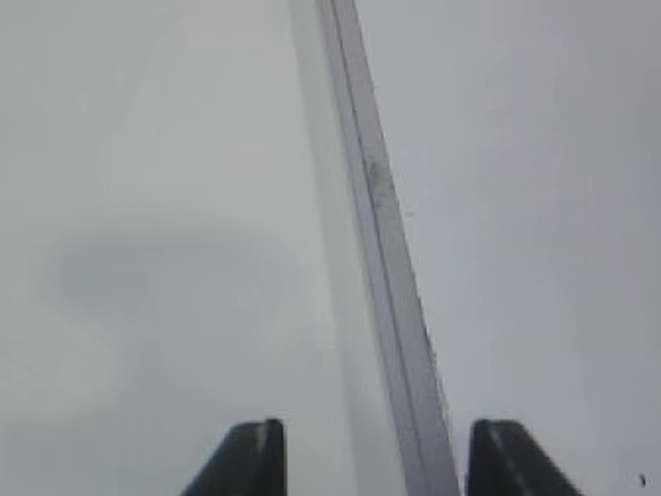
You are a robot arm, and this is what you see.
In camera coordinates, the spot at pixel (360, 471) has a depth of 332mm.
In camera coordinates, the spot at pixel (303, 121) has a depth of 440mm.
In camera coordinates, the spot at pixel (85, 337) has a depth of 380mm.
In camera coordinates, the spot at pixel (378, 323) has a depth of 367mm.
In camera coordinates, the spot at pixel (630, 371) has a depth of 341mm.
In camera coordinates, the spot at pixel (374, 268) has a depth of 383mm.
